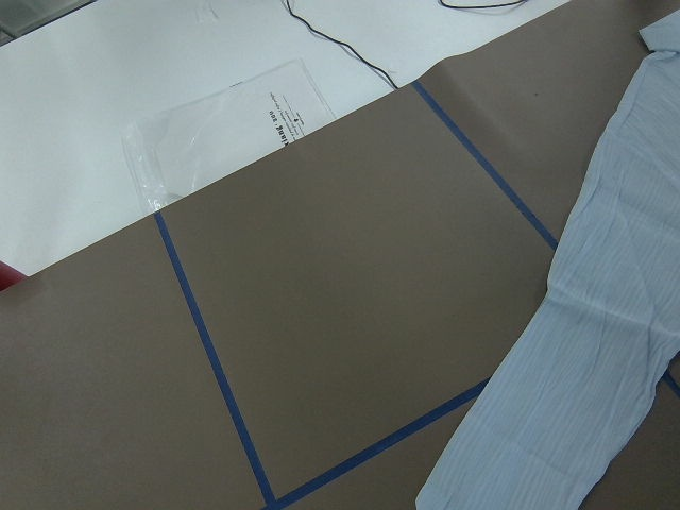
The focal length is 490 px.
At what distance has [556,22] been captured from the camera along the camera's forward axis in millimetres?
710

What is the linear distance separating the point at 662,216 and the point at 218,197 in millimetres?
539

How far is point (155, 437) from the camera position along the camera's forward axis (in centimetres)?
53.1

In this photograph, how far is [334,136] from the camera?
2.223ft

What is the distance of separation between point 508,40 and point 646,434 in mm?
539

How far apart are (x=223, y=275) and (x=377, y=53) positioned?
20.24 inches

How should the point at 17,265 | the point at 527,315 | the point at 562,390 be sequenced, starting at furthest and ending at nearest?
the point at 17,265 > the point at 527,315 > the point at 562,390

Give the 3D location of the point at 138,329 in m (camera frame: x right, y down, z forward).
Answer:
(-0.241, 0.086, 0.591)

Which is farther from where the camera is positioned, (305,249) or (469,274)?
(305,249)

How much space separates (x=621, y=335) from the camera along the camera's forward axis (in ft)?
1.66

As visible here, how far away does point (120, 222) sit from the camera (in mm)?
790

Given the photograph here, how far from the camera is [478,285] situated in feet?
1.82

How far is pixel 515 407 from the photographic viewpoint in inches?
19.34

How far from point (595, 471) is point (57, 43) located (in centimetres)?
117.7

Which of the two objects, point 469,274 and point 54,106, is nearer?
point 469,274

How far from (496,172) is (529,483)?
35.3 cm

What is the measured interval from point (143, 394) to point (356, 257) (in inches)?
11.31

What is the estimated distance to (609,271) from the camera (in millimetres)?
536

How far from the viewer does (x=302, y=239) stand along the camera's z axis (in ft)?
2.01

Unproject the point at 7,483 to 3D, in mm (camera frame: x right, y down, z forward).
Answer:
(-361, 245, 532)

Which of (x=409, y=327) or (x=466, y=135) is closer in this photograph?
(x=409, y=327)

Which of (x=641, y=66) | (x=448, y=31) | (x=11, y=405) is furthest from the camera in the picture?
(x=448, y=31)

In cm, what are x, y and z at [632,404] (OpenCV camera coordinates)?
(28.2, 14.1, 47.6)
